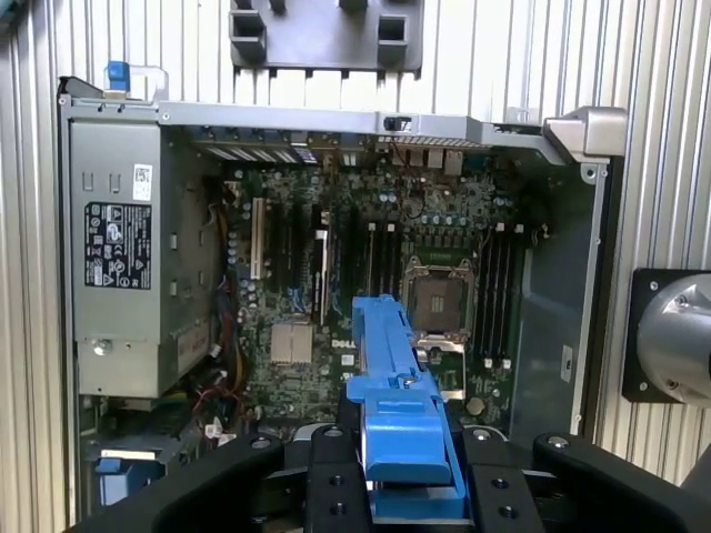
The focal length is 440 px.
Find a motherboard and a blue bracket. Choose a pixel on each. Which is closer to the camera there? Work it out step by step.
Motherboard: pixel (322, 235), depth: about 40.9 cm
Blue bracket: pixel (408, 450), depth: about 10.5 cm
Depths: 10.5 < 40.9
Closer to the camera: blue bracket
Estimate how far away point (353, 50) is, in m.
0.472
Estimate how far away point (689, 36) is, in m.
0.477
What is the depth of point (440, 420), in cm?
11.5
